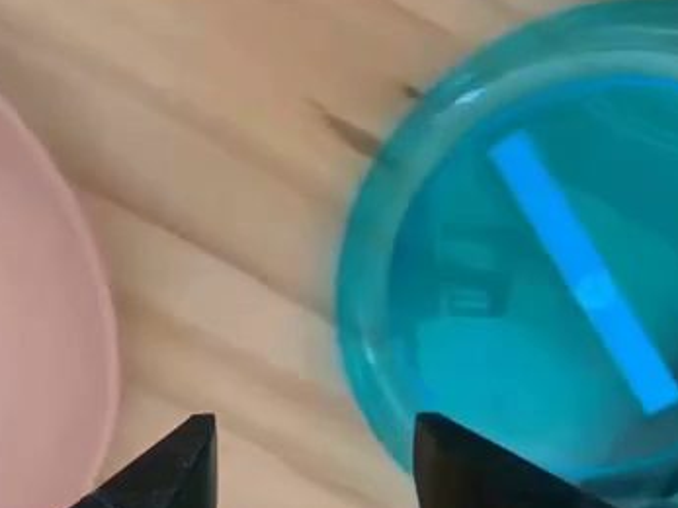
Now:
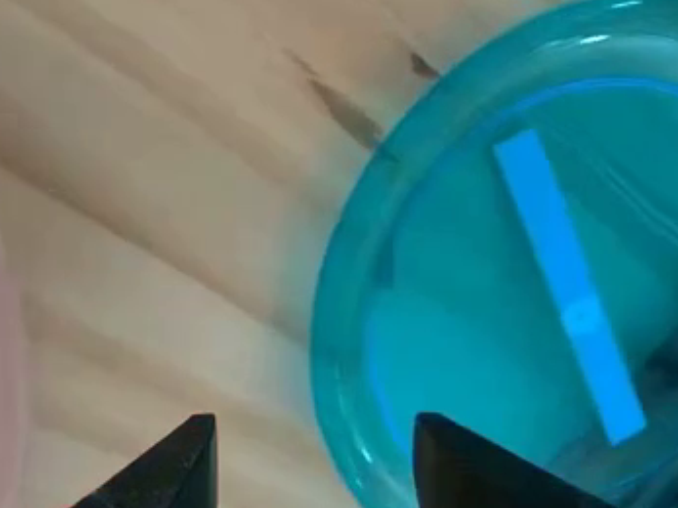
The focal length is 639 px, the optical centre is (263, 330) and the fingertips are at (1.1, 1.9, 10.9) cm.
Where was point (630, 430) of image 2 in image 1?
[664, 401]
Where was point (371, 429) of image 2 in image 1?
[408, 399]
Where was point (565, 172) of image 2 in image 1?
[561, 171]
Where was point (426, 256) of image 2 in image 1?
[439, 248]
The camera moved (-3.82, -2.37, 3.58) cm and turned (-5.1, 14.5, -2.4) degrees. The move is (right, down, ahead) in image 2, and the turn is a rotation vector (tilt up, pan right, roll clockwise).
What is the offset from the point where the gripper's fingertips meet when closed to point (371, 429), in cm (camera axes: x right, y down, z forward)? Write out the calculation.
Match in image 1: (408, 399)
Lens distortion: small
With the camera's turn undone = (408, 399) rotated by (5.1, -14.5, 2.4) degrees = (242, 343)
Parallax in x = 242 - 371 = -129 px
Pixels from centre = 242 - 263 = -21 px
Depth = (focal length × move right - pixels from centre × move ahead) / parallax = (639 × (-3.82) - (-21) × 3.58) / (-129) = (-2440.98 - (-75.18)) / (-129) = -2365.8 / (-129) = 18.3 cm
Right of the camera = (x - centre x) × depth / focal length = (371 - 263) × 18.3 / 639 = 3.1 cm
Down from the camera = (y - centre y) × depth / focal length = (429 - 330) × 18.3 / 639 = 2.8 cm
From the fingertips = (right, down, depth) - fingertips = (3.1, 2.8, 18.3) - (1.1, 1.9, 10.9) = (2.0, 0.9, 7.4) cm
If I closed now, would that point be between the fingertips? no
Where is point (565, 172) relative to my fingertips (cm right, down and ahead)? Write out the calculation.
Match in image 1: (561, 171)
Lens distortion: small
With the camera's turn undone = (561, 171) rotated by (5.1, -14.5, 2.4) degrees = (393, 133)
Parallax in x = 393 - 565 = -172 px
Pixels from centre = 393 - 263 = 130 px
Depth = (focal length × move right - pixels from centre × move ahead) / parallax = (639 × (-3.82) - 130 × 3.58) / (-172) = (-2440.98 - 465.4) / (-172) = -2906.38 / (-172) = 16.9 cm
Right of the camera = (x - centre x) × depth / focal length = (565 - 263) × 16.9 / 639 = 8.0 cm
Down from the camera = (y - centre y) × depth / focal length = (172 - 330) × 16.9 / 639 = -4.2 cm
From the fingertips = (right, down, depth) - fingertips = (8.0, -4.2, 16.9) - (1.1, 1.9, 10.9) = (6.9, -6.1, 6.0) cm
If I closed now, would that point be between the fingertips? no
